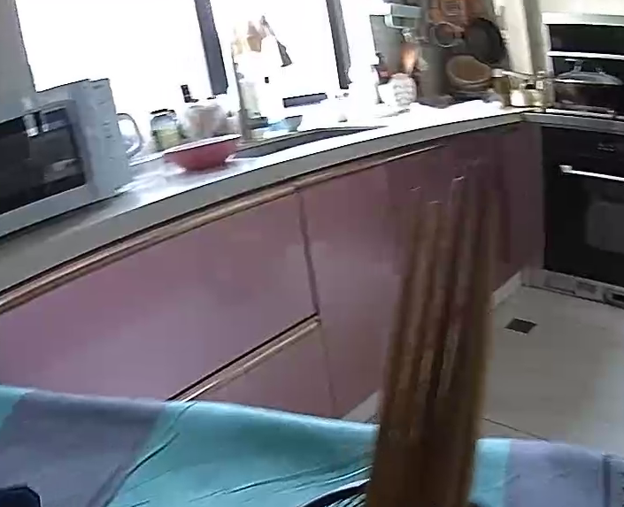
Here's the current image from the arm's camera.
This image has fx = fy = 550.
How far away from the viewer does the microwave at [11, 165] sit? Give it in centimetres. Maybe 86.6 centimetres.
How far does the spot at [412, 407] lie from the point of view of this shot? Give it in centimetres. That's 17.7 centimetres.
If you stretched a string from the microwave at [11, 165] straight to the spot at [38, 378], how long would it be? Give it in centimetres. ~39.5 centimetres
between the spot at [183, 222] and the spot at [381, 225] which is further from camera The spot at [381, 225] lies farther out.
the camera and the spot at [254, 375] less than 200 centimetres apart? Yes
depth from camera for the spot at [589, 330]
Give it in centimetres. Looks like 188.2 centimetres.
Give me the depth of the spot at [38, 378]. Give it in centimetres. It's about 75.7 centimetres away.
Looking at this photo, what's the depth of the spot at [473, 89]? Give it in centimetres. 251.0 centimetres, roughly.
